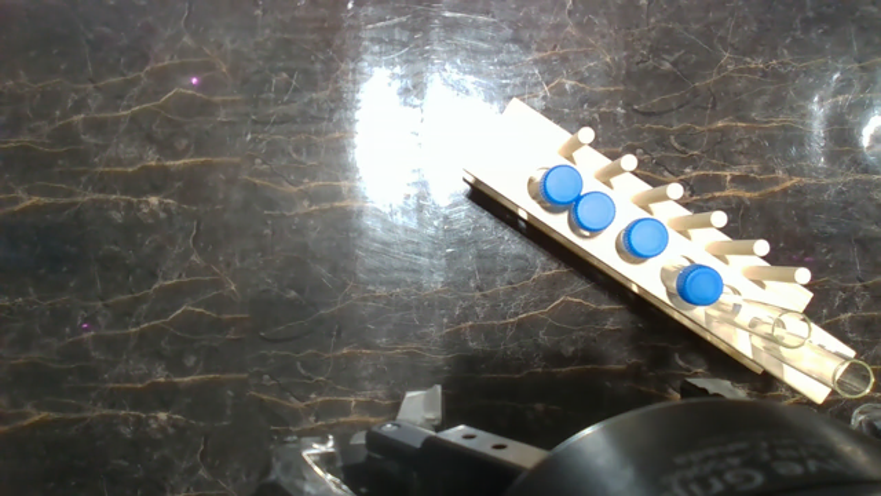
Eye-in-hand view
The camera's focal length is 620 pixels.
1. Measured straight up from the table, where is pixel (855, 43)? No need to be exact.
0 mm.
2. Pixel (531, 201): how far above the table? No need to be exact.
83 mm.
